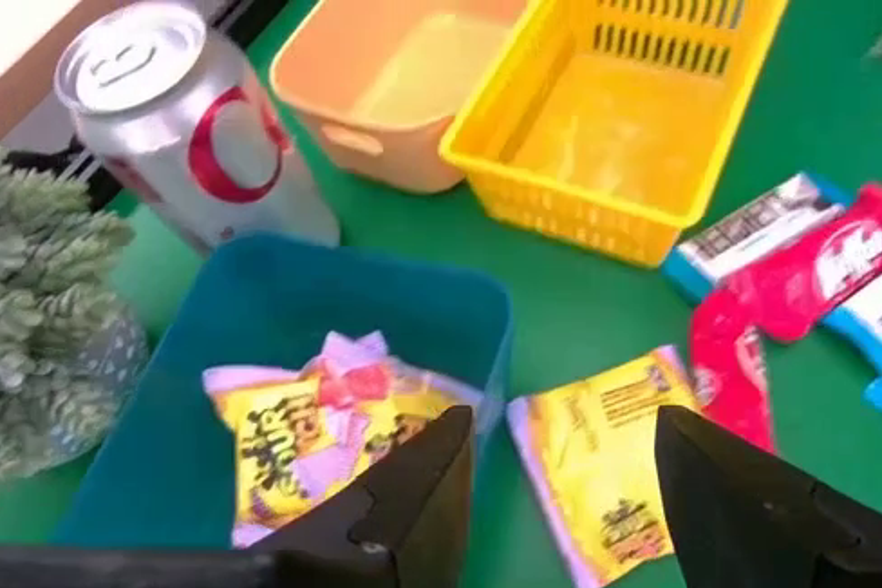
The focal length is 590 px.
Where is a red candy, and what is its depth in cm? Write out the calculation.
Location: (806, 277)
Endpoints: (811, 231), (856, 290)
Size in the image = √((856 − 811)² + (290 − 231)²) = 74 px
True size ≈ 3.1 cm
Depth = focal length × true size ÷ size in the image = 590 × 3.1 ÷ 74 = 24.7 cm
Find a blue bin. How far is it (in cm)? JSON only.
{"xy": [281, 290], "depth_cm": 25.6}
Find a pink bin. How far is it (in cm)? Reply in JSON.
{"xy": [382, 62], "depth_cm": 34.9}
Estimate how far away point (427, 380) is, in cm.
23.8
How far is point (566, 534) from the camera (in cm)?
22.0
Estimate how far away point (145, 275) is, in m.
0.31
